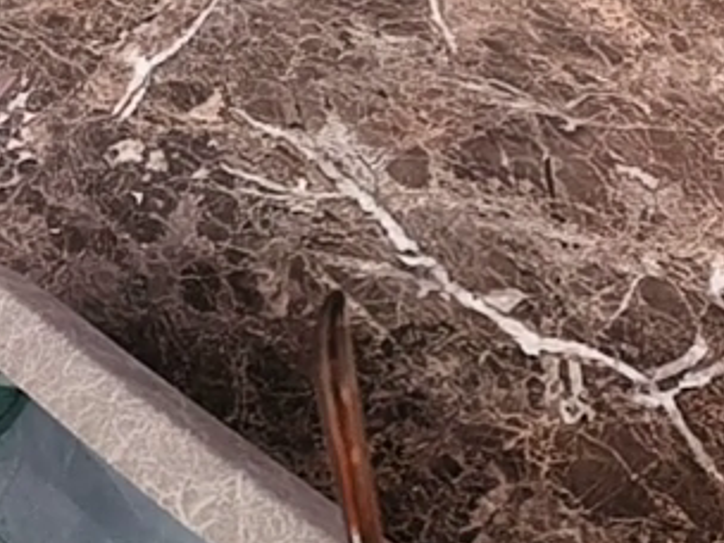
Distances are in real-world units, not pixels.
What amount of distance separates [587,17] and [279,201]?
0.467 ft

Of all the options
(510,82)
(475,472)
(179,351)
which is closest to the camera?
(475,472)

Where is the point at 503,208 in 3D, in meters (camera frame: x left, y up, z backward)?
(-0.049, 0.022, -0.278)

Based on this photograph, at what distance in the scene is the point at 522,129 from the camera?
29.1 centimetres

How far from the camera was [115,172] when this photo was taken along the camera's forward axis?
0.306 m

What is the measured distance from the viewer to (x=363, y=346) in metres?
0.264

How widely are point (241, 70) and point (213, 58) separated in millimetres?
15

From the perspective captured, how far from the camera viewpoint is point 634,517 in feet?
0.754

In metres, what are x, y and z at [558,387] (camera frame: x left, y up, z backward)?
(-0.062, -0.036, -0.250)

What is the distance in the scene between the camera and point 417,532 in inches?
9.33

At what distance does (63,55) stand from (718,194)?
274mm

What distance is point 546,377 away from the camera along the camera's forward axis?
25.2 centimetres

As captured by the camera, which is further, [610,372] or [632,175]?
[632,175]

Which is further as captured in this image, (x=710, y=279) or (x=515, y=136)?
(x=515, y=136)

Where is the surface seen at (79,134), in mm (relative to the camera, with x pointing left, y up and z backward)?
(114, 57, -317)

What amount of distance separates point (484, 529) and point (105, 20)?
26.6cm

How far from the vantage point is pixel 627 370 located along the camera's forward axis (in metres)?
0.249

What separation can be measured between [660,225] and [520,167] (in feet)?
0.175

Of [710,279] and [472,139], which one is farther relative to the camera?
[472,139]

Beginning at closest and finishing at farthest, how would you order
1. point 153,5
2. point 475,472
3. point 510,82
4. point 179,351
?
1. point 475,472
2. point 179,351
3. point 510,82
4. point 153,5

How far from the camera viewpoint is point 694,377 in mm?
245

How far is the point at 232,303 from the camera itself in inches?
10.89

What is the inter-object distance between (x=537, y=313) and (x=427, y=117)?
86 millimetres
